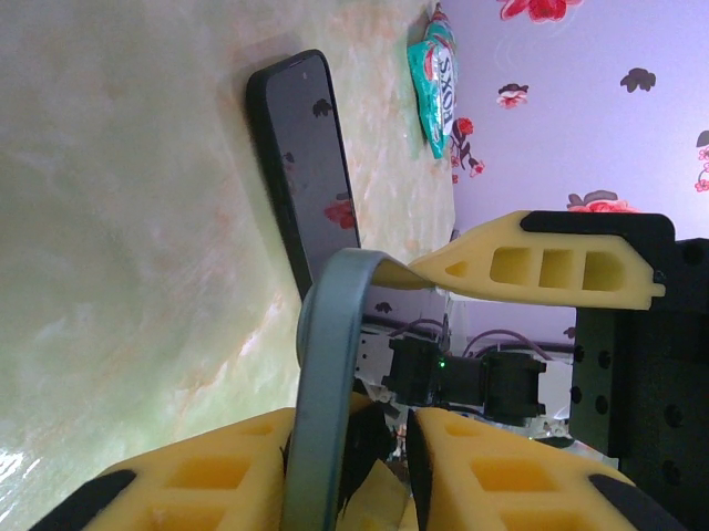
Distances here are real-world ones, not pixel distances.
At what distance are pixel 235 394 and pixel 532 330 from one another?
80.3 centimetres

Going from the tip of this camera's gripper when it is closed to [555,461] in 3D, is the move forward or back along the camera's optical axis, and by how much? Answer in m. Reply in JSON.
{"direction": "back", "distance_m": 0.031}

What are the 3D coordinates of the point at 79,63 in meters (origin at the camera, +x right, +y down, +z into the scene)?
(-0.077, -0.056, 0.120)

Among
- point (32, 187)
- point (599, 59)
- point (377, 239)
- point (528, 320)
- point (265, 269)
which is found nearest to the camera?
point (32, 187)

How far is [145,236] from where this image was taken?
0.469 feet

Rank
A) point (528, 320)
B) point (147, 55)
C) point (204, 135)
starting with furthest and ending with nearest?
1. point (528, 320)
2. point (204, 135)
3. point (147, 55)

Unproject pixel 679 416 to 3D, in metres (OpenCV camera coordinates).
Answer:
(0.094, 0.044, 0.124)

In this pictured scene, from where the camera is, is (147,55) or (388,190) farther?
(388,190)

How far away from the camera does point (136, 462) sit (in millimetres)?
65

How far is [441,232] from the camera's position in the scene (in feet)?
2.109

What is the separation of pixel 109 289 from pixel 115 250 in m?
0.012

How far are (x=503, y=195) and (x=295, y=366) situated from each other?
2.009ft

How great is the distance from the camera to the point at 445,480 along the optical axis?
61 millimetres

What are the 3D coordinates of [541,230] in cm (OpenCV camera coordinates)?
(5.2, -1.0, 12.0)

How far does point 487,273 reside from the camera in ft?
0.402

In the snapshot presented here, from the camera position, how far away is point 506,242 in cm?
12.2

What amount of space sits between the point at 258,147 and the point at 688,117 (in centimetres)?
66.5

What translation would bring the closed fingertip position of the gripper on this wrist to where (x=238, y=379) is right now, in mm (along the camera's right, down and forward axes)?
(-53, 21, 98)

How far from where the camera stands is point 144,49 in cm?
14.0

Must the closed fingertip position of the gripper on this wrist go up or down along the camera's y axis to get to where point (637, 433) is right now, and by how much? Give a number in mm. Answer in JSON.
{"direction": "down", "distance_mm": 25}

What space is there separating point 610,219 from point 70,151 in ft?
0.486

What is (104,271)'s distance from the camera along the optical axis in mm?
129

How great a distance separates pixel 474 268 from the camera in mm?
123

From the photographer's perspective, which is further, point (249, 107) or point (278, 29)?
point (278, 29)

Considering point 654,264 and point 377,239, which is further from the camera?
point 377,239

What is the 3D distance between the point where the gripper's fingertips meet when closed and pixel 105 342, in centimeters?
8.4

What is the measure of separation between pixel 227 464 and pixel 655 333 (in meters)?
0.133
